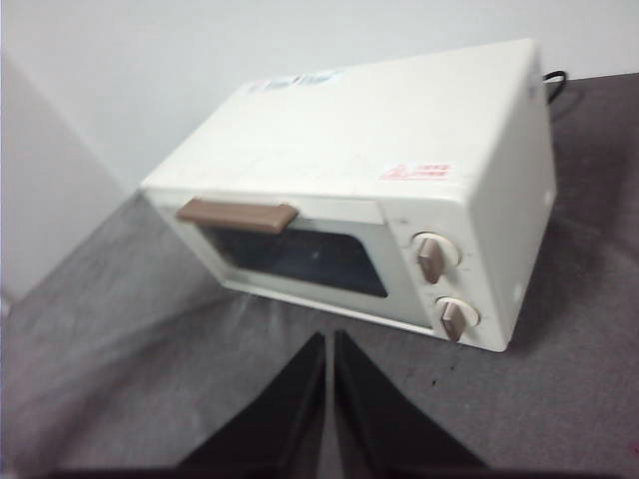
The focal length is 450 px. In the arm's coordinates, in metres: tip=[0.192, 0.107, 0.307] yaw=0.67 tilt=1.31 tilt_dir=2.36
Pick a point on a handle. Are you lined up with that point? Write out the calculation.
Handle: at (261, 219)
Going straight down, the gripper lands: below the image
Error right in the image ≈ -0.101 m
Error up in the image ≈ 0.230 m
Image right, in the arm's axes = (cos(yaw), sin(yaw)) = (cos(0.67), sin(0.67)) = (0.784, 0.621)
Image up, in the arm's axes = (-sin(yaw), cos(yaw)) = (-0.621, 0.784)
Move = error right × image right + error up × image up = -0.101 × (0.784, 0.621) + 0.230 × (-0.621, 0.784) = (-0.222, 0.118) m
Target = tip + move = (0.192, 0.107) + (-0.222, 0.118) = (-0.030, 0.225) m
Length of the move = √((-0.222)² + 0.118²) = 0.251 m
Lined up (within 0.02 m)? 0.251 ≥ 0.02, so no
